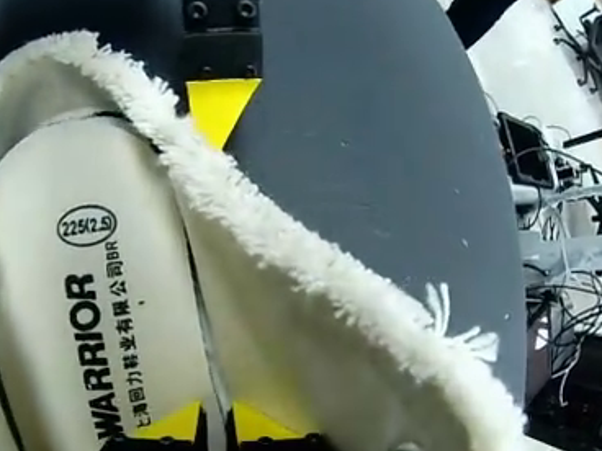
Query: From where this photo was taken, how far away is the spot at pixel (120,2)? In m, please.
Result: Around 0.123 m.
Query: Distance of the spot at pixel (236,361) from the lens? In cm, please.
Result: 9.1 cm from the camera.
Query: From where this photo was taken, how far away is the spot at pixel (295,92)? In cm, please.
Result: The spot at pixel (295,92) sits about 14.0 cm away.
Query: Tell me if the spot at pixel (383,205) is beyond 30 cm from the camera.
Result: No.
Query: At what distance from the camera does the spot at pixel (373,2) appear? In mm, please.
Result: Approximately 171 mm.
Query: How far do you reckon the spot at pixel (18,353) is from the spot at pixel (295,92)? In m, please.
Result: Estimated: 0.138 m.
